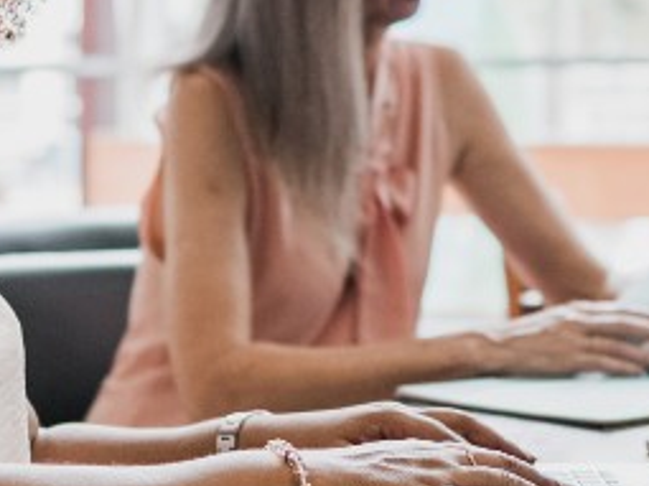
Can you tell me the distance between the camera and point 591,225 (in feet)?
17.0

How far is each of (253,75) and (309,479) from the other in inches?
51.1

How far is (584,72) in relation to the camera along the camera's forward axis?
5.58 metres

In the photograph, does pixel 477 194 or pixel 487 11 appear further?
pixel 487 11

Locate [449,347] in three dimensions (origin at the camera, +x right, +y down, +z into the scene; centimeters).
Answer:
(14, 12, 215)

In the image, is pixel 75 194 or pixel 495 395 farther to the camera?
pixel 75 194

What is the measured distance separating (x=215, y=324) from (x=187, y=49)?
1.41ft

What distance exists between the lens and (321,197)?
2.44 metres

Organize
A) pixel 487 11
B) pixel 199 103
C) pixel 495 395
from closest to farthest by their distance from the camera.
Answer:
pixel 495 395 → pixel 199 103 → pixel 487 11

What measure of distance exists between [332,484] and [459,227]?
419 centimetres

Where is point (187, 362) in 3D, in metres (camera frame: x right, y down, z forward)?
(-0.16, 0.14, 2.24)

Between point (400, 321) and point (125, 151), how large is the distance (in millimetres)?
3380

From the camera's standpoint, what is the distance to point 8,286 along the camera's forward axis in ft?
7.24

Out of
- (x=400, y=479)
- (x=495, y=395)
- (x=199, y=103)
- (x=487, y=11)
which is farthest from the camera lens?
(x=487, y=11)

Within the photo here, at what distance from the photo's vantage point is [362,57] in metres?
2.54

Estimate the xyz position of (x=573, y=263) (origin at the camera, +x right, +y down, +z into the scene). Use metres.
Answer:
(0.36, 0.03, 2.74)

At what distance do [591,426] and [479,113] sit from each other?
103 cm

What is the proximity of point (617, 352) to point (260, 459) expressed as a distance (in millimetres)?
955

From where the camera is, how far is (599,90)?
5572 millimetres

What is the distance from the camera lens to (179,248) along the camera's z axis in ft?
7.59

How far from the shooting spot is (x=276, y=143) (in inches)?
95.0

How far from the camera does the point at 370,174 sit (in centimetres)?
256

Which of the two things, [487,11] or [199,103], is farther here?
[487,11]
